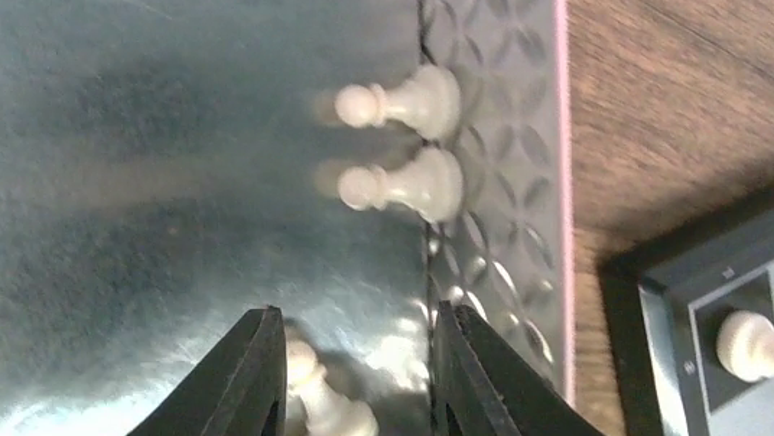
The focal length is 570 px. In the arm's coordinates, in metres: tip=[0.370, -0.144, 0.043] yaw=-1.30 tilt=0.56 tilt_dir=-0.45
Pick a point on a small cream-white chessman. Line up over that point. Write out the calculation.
Small cream-white chessman: pixel (341, 425)
Going straight down, the gripper lands at: (308, 291)
Offset right in the picture ≈ 0.003 m
Offset up in the picture ≈ -0.025 m
Picture right, in the arm's axes = (cos(yaw), sin(yaw)) = (cos(-1.30), sin(-1.30)) = (0.267, -0.964)
Picture up, in the arm's axes = (-sin(yaw), cos(yaw)) = (0.964, 0.267)
Move = offset right × picture right + offset up × picture up = 0.003 × (0.267, -0.964) + (-0.025) × (0.964, 0.267) = (-0.023, -0.010) m
New position = tip + move = (0.370, -0.144) + (-0.023, -0.010) = (0.347, -0.154) m
Distance to move = √((-0.023)² + (-0.010)²) = 0.025 m
Already lined up (within 0.02 m)? 0.025 ≥ 0.02, so no
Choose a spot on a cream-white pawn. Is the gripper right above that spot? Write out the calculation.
Cream-white pawn: pixel (428, 186)
Going straight down, the gripper lands at: (308, 291)
Offset right in the picture ≈ 0.022 m
Offset up in the picture ≈ 0.023 m
Picture right, in the arm's axes = (cos(yaw), sin(yaw)) = (cos(-1.30), sin(-1.30)) = (0.267, -0.964)
Picture up, in the arm's axes = (-sin(yaw), cos(yaw)) = (0.964, 0.267)
Move = offset right × picture right + offset up × picture up = 0.022 × (0.267, -0.964) + 0.023 × (0.964, 0.267) = (0.028, -0.015) m
New position = tip + move = (0.370, -0.144) + (0.028, -0.015) = (0.398, -0.159) m
Distance to move = √(0.028² + (-0.015)²) = 0.032 m
Lined up (within 0.02 m)? 0.032 ≥ 0.02, so no
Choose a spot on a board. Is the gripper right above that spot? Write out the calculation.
Board: pixel (701, 422)
Going straight down, the gripper lands at: (308, 291)
Offset right in the picture ≈ 0.107 m
Offset up in the picture ≈ -0.046 m
Picture right, in the arm's axes = (cos(yaw), sin(yaw)) = (cos(-1.30), sin(-1.30)) = (0.267, -0.964)
Picture up, in the arm's axes = (-sin(yaw), cos(yaw)) = (0.964, 0.267)
Move = offset right × picture right + offset up × picture up = 0.107 × (0.267, -0.964) + (-0.046) × (0.964, 0.267) = (-0.016, -0.115) m
New position = tip + move = (0.370, -0.144) + (-0.016, -0.115) = (0.354, -0.259) m
Distance to move = √((-0.016)² + (-0.115)²) = 0.116 m
Lined up (within 0.02 m)? 0.116 ≥ 0.02, so no
